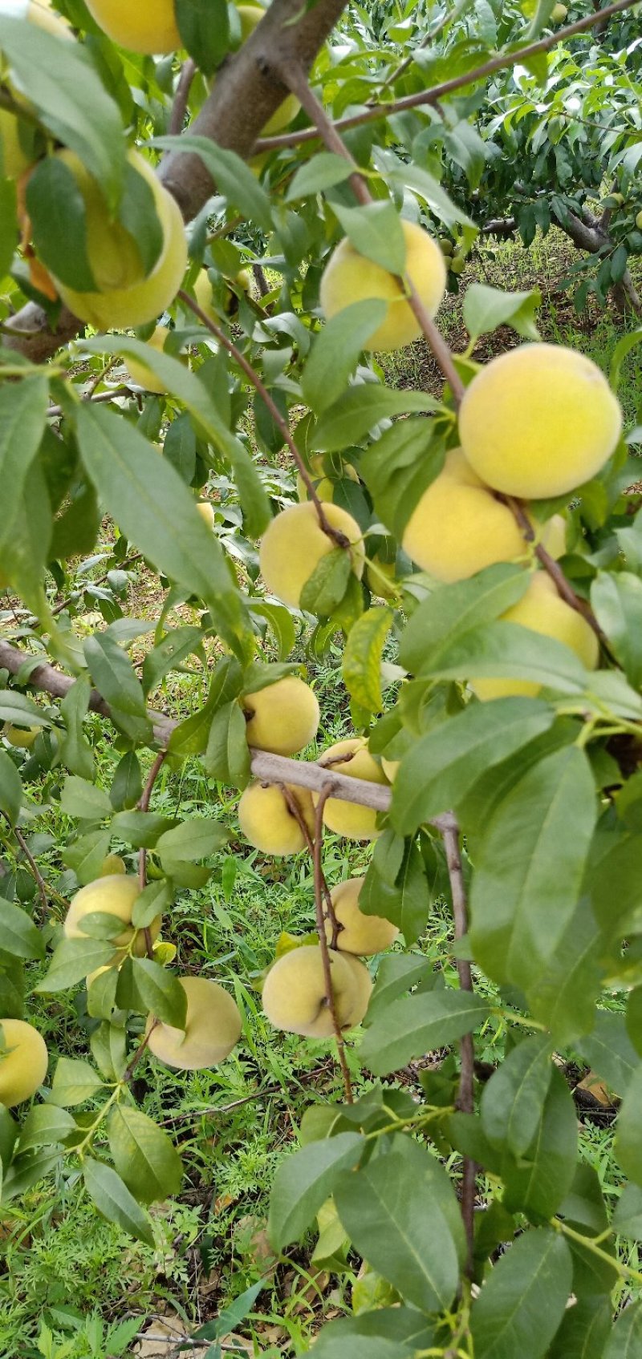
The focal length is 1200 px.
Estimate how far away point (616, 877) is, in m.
0.451
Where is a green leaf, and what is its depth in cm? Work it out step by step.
Pixel: (158, 511)
Endpoints: (84, 402), (240, 637)
Apparent size = sqrt((240 - 84)^2 + (637 - 402)^2) = 282 px
True size ≈ 10.1 cm
Depth = focal length * true size / apparent size = 1200 * 10.1 / 282 = 43.0 cm
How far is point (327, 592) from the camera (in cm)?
73.4
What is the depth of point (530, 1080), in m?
0.615
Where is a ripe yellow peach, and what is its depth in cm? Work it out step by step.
Pixel: (124, 257)
Endpoints: (127, 328), (129, 152)
Apparent size = sqrt((129 - 127)^2 + (328 - 152)^2) = 176 px
True size ≈ 7.7 cm
Depth = focal length * true size / apparent size = 1200 * 7.7 / 176 = 52.5 cm
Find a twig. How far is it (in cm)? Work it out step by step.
Pixel: (467, 1040)
Endpoints: (450, 828), (471, 1276)
Apparent size = sqrt((471 - 450)^2 + (1276 - 828)^2) = 448 px
True size ≈ 26.3 cm
Depth = focal length * true size / apparent size = 1200 * 26.3 / 448 = 70.4 cm
